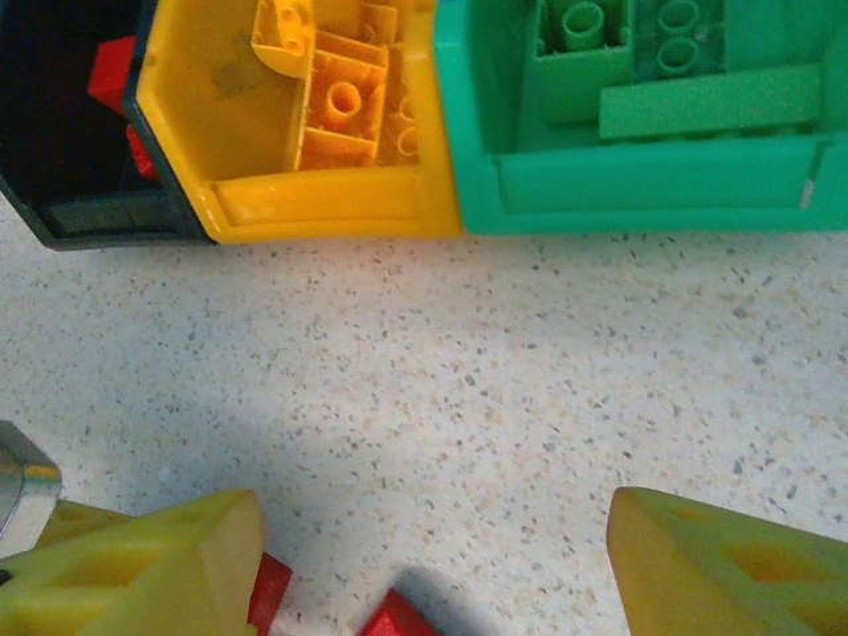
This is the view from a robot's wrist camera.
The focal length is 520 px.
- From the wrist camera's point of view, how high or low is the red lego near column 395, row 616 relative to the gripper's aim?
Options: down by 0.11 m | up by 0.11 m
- down by 0.11 m
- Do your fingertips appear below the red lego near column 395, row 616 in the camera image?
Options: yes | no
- no
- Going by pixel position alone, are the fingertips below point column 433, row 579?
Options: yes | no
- no
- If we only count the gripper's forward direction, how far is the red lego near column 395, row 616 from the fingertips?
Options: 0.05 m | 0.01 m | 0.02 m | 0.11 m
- 0.05 m
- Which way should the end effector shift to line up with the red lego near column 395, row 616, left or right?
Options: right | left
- left
